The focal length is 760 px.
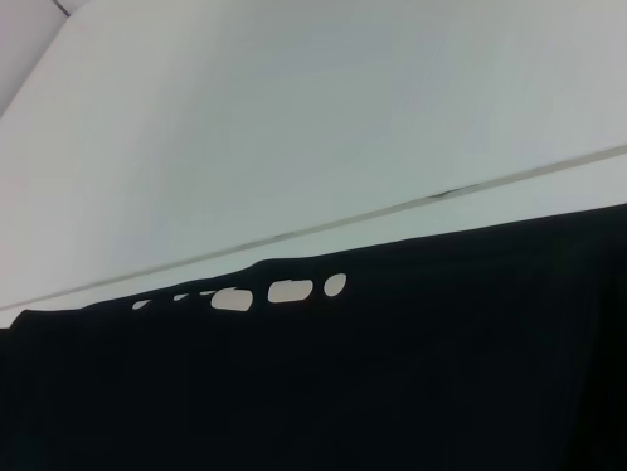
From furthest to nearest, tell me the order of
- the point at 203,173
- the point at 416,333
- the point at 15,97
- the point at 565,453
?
the point at 15,97, the point at 203,173, the point at 416,333, the point at 565,453

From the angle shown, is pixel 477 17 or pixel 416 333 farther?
pixel 477 17

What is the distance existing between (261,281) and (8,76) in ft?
2.52

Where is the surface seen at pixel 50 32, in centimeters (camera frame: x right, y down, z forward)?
(-38.3, -29.7, 113.6)

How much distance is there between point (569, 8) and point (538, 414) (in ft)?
0.89

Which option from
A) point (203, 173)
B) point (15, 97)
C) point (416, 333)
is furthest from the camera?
point (15, 97)

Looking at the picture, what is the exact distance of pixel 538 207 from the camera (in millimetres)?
372

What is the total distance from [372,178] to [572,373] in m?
0.20

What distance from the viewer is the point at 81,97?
0.90 m

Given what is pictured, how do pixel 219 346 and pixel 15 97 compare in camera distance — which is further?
pixel 15 97

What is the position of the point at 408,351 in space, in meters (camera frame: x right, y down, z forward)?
(0.045, 0.055, 0.356)

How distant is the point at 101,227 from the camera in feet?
2.11

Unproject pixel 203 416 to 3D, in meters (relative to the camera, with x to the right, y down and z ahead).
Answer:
(-0.060, 0.099, 0.415)

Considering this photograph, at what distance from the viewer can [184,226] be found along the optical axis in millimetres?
564

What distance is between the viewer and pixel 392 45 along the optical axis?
1.814 ft

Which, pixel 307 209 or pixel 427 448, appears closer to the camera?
pixel 427 448

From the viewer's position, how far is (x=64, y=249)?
65.7 cm

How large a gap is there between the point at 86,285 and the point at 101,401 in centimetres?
13.8

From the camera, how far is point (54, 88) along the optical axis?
0.98m

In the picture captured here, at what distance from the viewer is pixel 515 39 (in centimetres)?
47.0

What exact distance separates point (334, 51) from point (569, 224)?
0.30 m

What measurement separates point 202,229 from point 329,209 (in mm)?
117

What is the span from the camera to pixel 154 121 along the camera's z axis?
28.45 inches
